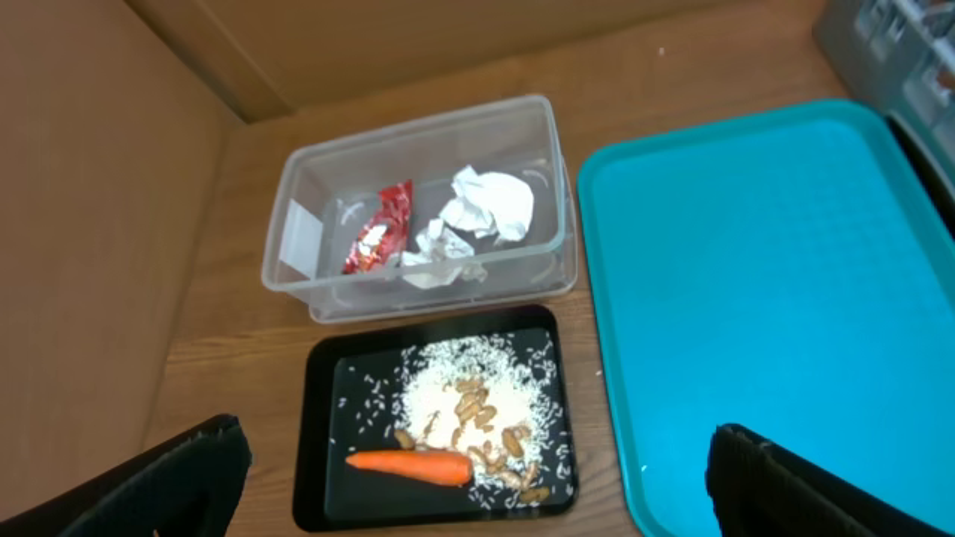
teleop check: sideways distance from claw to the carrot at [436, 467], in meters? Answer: Close to 0.039 m left.
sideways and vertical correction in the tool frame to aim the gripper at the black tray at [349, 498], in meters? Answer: Move 0.128 m left and 0.342 m down.
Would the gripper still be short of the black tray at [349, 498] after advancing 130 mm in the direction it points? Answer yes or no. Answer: Yes.
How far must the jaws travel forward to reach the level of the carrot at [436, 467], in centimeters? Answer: 24.7 cm more.
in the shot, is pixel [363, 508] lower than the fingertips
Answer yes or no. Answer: Yes.
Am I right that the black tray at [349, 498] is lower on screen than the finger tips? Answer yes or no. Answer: Yes.
